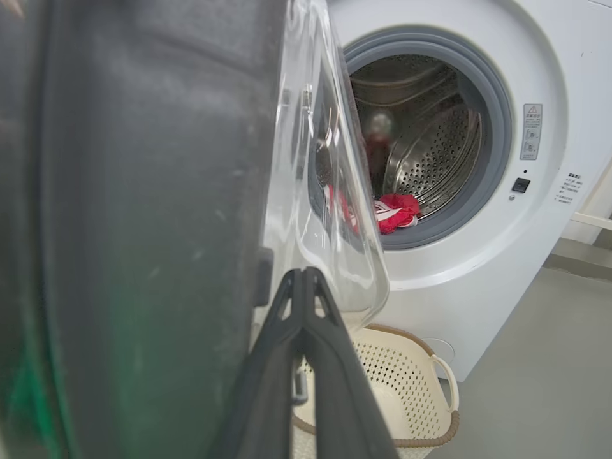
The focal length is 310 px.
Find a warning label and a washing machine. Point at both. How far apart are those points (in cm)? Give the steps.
Warning label: pixel (531, 109), depth: about 40.8 cm
Washing machine: pixel (500, 83), depth: about 39.9 cm
Gap in the image plane: about 5.6 cm
Depth gap = 40.8 - 39.9 = 0.9 cm
Straight-line distance = sqrt(gap in the image plane^2 + depth gap^2) = sqrt(5.6^2 + 0.9^2) = 5.7 cm
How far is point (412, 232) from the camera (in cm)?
52.3
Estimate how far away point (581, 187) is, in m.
0.42
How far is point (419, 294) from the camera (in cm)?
53.7
